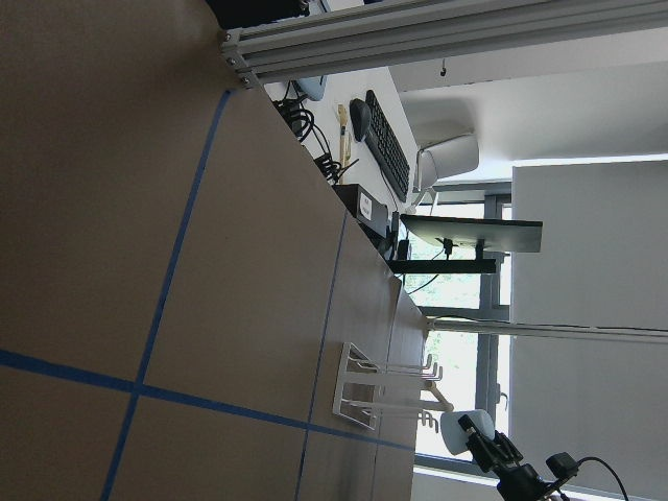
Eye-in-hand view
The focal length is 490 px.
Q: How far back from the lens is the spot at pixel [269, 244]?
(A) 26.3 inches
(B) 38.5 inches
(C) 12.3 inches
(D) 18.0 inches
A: A
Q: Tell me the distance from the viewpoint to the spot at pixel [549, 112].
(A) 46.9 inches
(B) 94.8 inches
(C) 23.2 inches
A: B
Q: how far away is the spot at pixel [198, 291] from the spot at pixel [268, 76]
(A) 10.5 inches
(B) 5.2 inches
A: A
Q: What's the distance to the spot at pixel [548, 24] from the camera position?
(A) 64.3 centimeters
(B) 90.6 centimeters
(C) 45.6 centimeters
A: C
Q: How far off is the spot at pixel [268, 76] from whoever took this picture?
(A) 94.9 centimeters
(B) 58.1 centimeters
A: B
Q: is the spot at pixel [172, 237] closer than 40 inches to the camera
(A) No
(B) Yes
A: B
